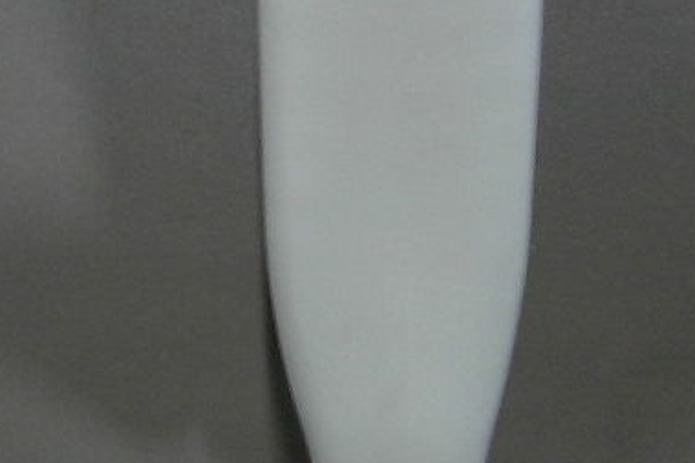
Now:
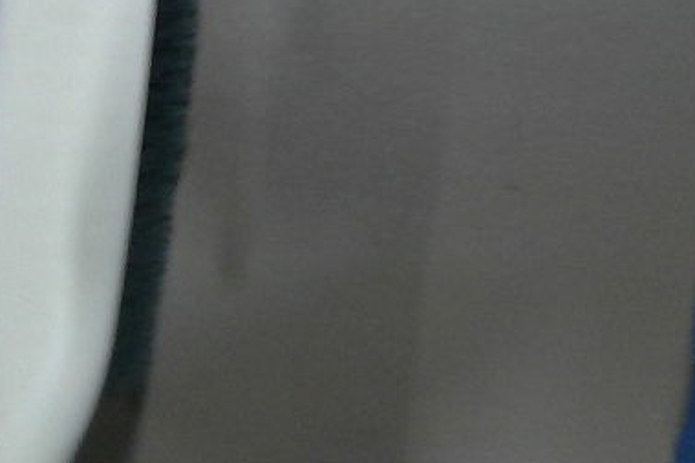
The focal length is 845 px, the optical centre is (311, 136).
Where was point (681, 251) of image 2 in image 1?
out of view
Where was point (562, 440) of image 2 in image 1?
out of view
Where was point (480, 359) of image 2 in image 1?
out of view
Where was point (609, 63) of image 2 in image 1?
out of view
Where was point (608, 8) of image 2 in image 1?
out of view
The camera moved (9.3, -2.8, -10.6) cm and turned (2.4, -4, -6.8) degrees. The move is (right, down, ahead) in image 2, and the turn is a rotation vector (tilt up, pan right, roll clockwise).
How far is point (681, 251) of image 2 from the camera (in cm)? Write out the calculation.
In image 1: out of view, so can't triangulate
Depth ≈ 26.5 cm
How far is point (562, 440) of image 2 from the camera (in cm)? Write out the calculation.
In image 1: out of view, so can't triangulate
Depth ≈ 26.9 cm
